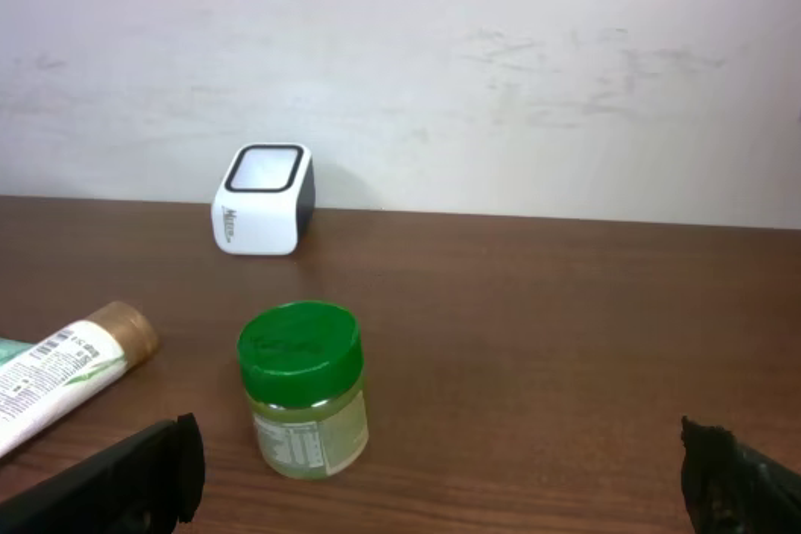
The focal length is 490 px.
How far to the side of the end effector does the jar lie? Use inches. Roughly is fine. 3 inches to the left
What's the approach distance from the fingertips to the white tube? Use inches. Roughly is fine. around 6 inches
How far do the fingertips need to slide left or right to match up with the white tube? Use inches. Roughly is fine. 10 inches to the left
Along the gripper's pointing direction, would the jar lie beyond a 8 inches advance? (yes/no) no
